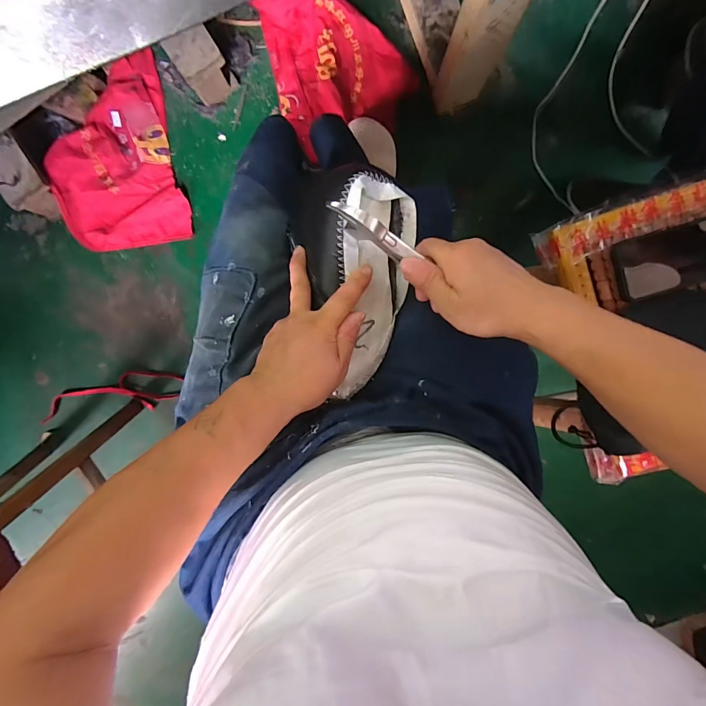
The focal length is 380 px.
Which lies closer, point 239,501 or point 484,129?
point 239,501

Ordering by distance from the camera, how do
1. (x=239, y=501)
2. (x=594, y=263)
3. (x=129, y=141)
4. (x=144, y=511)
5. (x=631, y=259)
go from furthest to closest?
(x=631, y=259) → (x=129, y=141) → (x=594, y=263) → (x=239, y=501) → (x=144, y=511)

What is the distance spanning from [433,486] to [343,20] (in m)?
0.964

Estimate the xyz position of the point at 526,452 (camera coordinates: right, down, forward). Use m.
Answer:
(0.188, 0.108, 0.409)

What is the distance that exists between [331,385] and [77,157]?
33.65 inches

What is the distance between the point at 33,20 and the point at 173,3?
0.091 m

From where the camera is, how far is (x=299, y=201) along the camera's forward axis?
1.410 feet

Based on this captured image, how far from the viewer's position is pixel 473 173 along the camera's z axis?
2.957 feet

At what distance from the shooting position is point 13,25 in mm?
249

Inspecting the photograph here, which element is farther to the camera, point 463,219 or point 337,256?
point 463,219

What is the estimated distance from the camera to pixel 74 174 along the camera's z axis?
0.800m

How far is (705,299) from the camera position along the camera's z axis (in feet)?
1.574

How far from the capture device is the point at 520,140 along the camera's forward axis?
0.875m

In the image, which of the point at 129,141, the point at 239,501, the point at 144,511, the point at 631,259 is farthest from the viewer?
the point at 631,259

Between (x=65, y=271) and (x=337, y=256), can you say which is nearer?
(x=337, y=256)

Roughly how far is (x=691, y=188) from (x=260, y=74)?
851mm

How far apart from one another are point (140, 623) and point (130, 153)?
118.2 centimetres

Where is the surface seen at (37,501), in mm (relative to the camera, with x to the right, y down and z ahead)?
(-524, 246, 629)

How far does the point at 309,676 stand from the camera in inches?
6.99

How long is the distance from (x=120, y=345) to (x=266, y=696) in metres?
0.908

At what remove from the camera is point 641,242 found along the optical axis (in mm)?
1009

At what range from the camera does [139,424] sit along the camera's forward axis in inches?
34.20

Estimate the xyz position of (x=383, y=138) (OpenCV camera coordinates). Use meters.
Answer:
(0.068, -0.471, 0.833)
